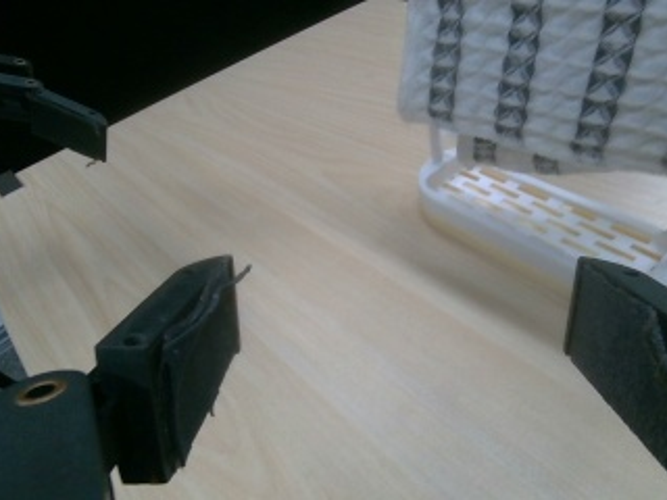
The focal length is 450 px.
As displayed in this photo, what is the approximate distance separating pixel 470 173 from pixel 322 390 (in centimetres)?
18.1

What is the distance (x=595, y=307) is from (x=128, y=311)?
0.290 meters

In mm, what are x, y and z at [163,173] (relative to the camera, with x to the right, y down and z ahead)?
(-154, -69, 421)

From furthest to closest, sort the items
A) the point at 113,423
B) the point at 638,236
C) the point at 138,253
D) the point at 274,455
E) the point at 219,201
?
the point at 219,201 > the point at 138,253 > the point at 638,236 > the point at 274,455 > the point at 113,423

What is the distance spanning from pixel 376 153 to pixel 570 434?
253mm

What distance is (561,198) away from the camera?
27.8 cm

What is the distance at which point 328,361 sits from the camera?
24.6cm

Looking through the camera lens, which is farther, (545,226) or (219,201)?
(219,201)

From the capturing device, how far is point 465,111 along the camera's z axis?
0.213 metres

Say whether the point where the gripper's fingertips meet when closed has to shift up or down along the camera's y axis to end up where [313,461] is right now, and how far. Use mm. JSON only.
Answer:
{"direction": "down", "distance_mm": 90}

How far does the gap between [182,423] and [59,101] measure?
22.8 cm

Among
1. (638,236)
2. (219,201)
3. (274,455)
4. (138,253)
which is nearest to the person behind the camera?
(274,455)

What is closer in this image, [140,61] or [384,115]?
[384,115]

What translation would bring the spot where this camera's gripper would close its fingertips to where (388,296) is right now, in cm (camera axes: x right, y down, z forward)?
(1.8, 1.9, 15.7)

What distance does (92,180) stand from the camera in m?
0.437

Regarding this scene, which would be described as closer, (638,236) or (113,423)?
(113,423)

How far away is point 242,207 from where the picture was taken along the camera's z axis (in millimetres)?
359

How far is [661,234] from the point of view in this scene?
9.34 inches

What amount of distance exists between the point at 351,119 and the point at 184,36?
0.905m

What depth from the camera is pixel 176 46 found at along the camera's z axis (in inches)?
44.42

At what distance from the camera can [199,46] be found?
1.178 meters

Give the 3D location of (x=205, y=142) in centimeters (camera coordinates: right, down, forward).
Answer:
(-12.3, -10.4, 44.5)

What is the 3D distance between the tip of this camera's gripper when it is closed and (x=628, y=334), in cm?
5.1

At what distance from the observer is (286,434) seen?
0.223m

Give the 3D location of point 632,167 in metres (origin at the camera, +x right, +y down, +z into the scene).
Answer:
(0.127, -0.035, 0.184)

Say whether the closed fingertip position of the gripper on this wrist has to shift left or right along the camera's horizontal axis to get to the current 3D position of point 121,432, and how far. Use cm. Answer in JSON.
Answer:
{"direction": "left", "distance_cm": 4.6}

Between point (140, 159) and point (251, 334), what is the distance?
263mm
